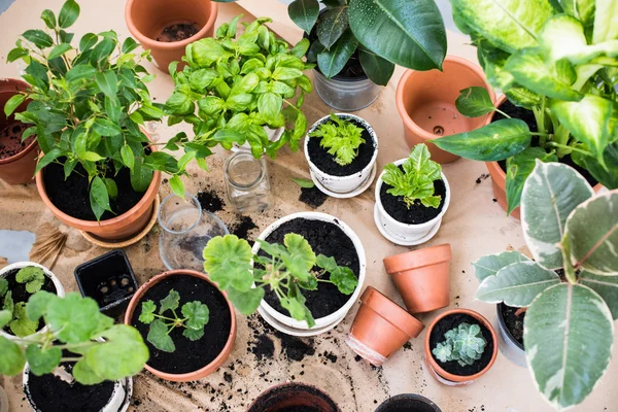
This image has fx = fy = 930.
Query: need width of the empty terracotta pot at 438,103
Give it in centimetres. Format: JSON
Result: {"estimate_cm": 15}
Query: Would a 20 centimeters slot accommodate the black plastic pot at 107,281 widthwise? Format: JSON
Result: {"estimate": true}
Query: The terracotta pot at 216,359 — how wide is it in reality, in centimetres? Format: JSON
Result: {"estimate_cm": 15}
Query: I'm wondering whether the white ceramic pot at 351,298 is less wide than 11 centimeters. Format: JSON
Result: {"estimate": false}
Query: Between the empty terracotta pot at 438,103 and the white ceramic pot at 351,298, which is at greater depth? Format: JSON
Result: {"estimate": "empty terracotta pot"}
